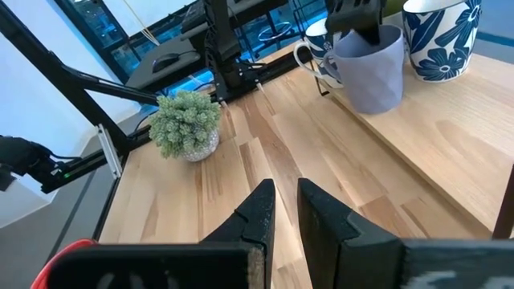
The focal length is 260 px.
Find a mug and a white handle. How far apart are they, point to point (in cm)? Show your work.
Mug: pixel (368, 63), depth: about 33.4 cm
White handle: pixel (315, 75), depth: about 48.5 cm
Offset across the image: about 4.5 cm
Depth offset = 48.5 - 33.4 = 15.1 cm
Straight-line distance = sqrt(offset across the image^2 + depth offset^2) = sqrt(4.5^2 + 15.1^2) = 15.8 cm
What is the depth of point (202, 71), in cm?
101.4
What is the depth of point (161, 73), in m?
1.001
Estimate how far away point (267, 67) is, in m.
0.745
